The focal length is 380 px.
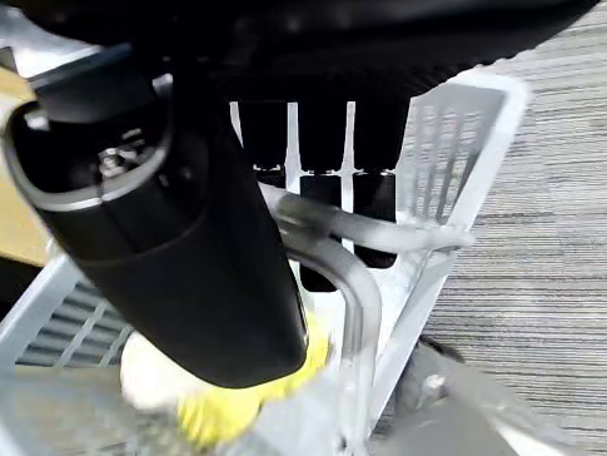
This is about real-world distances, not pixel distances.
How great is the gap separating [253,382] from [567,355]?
1.974ft

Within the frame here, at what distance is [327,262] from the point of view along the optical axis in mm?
104

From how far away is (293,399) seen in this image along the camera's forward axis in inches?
15.30

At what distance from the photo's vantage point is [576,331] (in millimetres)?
552

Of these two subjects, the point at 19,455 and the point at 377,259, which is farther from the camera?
the point at 19,455

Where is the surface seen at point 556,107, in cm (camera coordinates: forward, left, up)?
(66.0, -43.7, 21.0)

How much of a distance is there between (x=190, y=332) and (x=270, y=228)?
0.092 ft

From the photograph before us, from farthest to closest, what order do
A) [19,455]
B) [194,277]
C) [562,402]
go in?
[562,402] → [19,455] → [194,277]

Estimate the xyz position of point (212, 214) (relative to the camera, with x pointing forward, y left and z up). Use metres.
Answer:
(0.062, 0.015, 0.002)

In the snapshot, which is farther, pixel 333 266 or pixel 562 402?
pixel 562 402

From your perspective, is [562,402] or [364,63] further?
[562,402]

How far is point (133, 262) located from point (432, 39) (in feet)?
0.187

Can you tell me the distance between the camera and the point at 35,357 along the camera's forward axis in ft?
0.960

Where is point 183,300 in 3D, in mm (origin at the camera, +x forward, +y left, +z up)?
(71, 23, -14)

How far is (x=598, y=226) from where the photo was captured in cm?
58.6

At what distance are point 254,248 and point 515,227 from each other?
2.111 feet

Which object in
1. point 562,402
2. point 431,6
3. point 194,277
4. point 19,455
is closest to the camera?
point 431,6

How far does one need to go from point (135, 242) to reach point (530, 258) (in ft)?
2.153

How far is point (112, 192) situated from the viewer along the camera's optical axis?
2.09 inches

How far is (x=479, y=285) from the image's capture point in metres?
0.599

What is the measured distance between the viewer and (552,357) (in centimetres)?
54.9

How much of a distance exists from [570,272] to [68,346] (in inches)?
25.61

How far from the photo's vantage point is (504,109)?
25.6 cm
